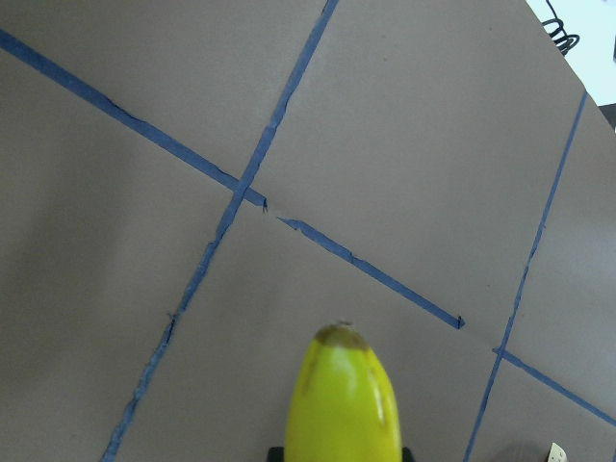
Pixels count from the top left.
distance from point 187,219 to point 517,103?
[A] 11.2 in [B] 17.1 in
B
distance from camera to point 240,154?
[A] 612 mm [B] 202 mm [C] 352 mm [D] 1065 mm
C
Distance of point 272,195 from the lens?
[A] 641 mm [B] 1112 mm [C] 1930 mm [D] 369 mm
D
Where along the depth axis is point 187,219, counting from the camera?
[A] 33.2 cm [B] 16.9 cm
A
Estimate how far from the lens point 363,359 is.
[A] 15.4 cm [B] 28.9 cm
A
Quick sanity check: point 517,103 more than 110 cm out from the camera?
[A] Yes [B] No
B
